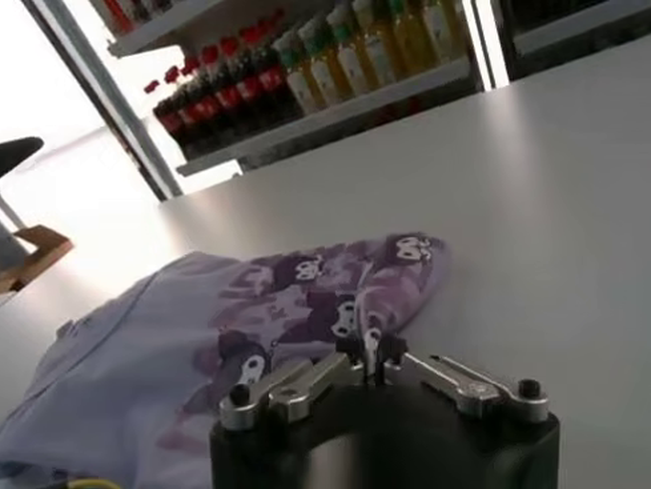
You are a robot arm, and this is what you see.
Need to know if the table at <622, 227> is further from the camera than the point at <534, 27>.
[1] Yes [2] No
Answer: [2]
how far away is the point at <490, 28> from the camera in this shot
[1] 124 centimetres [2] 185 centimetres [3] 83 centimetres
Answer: [3]
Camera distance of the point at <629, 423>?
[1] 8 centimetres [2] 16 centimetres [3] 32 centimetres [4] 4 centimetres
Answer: [2]
